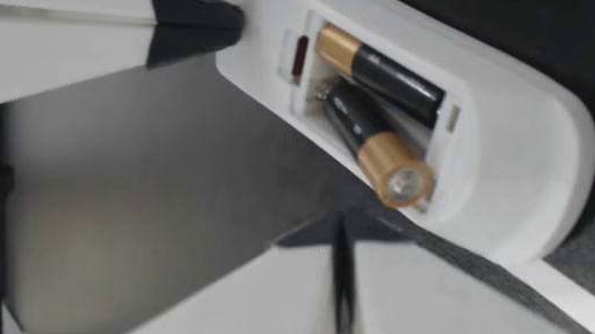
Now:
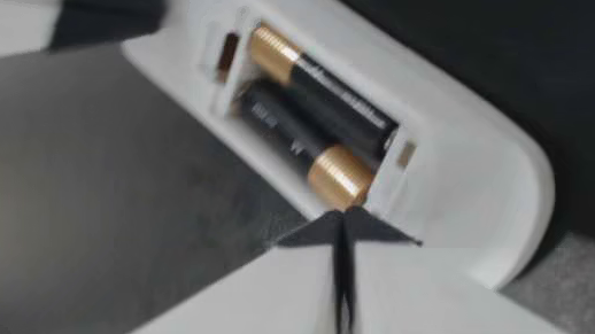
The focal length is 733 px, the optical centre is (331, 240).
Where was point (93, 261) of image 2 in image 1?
[206, 268]
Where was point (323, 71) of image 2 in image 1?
[380, 57]
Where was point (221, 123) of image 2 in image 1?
[300, 121]
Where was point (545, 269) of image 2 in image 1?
out of view
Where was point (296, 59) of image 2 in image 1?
[357, 50]
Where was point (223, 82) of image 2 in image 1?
[298, 81]
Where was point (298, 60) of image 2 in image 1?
[358, 51]
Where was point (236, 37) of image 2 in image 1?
[305, 39]
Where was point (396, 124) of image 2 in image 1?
[444, 93]
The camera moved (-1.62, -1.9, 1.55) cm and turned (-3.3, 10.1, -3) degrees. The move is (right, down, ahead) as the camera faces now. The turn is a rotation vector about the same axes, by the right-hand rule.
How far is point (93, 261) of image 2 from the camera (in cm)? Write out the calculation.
Match in image 1: (206, 268)
Lens distortion: small
Without the rotation = (206, 268) rotated by (3.3, -10.1, 3) degrees = (67, 216)
Shift in y = 216 - 261 = -45 px
Pixels from centre = 216 - 240 = -24 px
Depth = (focal length * move down - pixels from centre * move ahead) / shift = (733 * (-1.9) - (-24) * 1.55) / (-45) = (-1392.7 - (-37.2)) / (-45) = -1355.5 / (-45) = 30.1 cm
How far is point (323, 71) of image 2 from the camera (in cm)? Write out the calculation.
Match in image 1: (380, 57)
Lens distortion: small
Without the rotation = (380, 57) rotated by (3.3, -10.1, 3) degrees = (261, 10)
Shift in x = 261 - 323 = -62 px
Pixels from centre = 261 - 331 = -70 px
Depth = (focal length * move right - pixels from centre * move ahead) / shift = (733 * (-1.62) - (-70) * 1.55) / (-62) = (-1187.46 - (-108.5)) / (-62) = -1078.96 / (-62) = 17.4 cm
